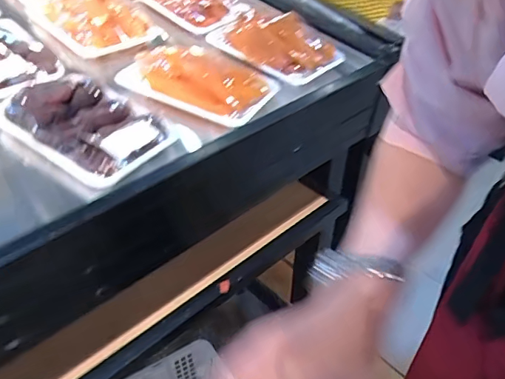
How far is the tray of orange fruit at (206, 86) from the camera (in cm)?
59.5
